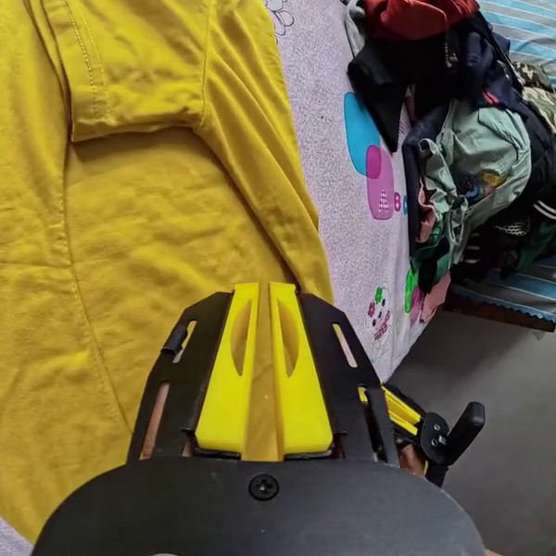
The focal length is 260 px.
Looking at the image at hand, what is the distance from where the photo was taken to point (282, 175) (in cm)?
19.6

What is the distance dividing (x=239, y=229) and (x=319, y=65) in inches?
9.13

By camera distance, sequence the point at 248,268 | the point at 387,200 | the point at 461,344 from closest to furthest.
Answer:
the point at 248,268, the point at 387,200, the point at 461,344

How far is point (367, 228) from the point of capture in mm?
361

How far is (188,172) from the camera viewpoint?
0.15m

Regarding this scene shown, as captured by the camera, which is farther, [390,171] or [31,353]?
[390,171]

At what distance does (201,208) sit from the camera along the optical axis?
0.16 metres

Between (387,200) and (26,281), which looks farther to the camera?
(387,200)

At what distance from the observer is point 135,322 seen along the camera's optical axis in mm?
139

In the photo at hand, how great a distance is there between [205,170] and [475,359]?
1896 mm

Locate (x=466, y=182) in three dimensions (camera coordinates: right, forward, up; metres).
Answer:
(0.472, 0.531, 0.240)

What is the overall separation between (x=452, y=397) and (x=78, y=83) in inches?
84.61

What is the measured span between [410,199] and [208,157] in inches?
18.58

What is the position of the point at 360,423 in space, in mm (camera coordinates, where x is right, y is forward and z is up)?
(24, 65, -40)

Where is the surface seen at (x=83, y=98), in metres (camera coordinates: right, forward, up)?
(-0.096, 0.091, 0.094)

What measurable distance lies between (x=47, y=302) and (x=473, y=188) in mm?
783

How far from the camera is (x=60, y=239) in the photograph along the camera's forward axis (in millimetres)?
102

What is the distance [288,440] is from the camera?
0.06 m

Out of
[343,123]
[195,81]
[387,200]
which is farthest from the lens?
[387,200]

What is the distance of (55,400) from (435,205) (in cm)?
65.6

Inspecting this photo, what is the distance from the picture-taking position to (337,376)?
7.9cm

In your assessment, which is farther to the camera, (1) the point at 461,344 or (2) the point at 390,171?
(1) the point at 461,344

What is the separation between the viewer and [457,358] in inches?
57.88
